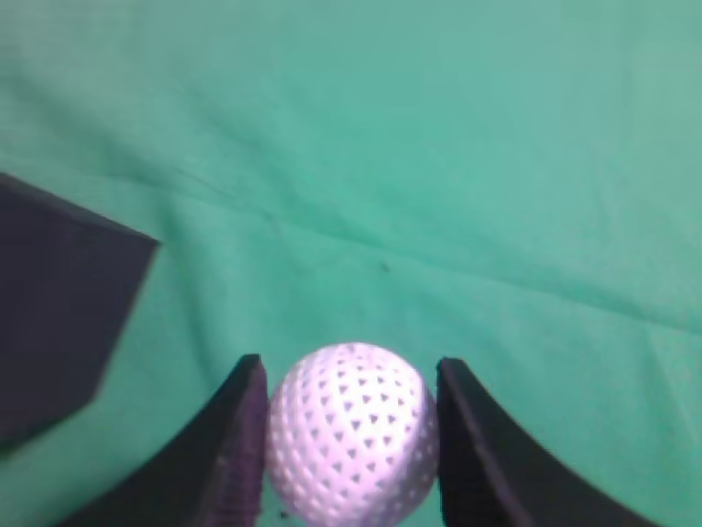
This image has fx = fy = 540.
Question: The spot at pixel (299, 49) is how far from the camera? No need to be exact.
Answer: 0.25m

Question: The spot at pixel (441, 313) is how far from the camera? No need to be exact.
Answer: 0.25m

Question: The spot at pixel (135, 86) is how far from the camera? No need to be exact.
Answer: 0.25m

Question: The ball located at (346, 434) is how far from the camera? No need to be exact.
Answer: 0.10m

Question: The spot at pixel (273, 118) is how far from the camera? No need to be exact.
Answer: 0.25m

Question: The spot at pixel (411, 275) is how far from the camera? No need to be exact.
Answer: 0.25m

